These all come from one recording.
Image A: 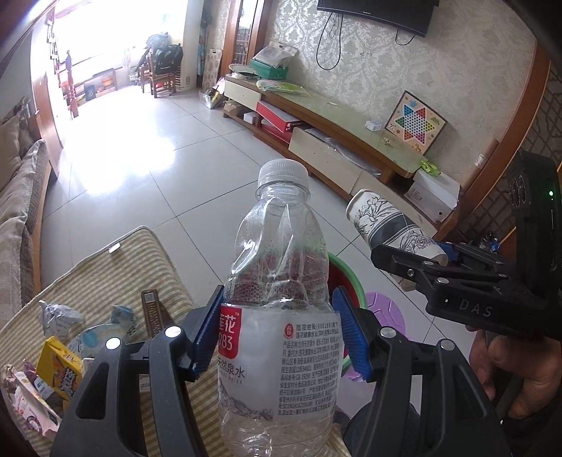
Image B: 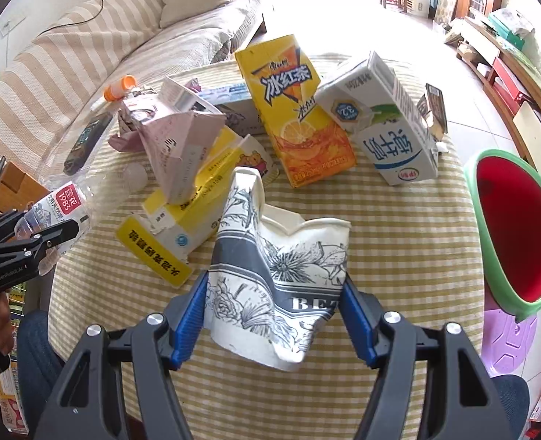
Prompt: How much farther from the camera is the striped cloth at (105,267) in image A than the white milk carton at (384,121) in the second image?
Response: 0.142 metres

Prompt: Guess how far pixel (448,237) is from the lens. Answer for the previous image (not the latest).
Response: 1.030 metres

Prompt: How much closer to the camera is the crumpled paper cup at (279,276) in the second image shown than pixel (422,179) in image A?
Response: 0.715 metres

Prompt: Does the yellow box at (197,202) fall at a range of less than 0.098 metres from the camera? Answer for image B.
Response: No

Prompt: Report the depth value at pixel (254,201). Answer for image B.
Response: 0.105 metres

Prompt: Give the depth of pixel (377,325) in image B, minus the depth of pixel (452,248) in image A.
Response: -0.085 metres

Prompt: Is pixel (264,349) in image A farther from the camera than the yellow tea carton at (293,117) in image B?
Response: No

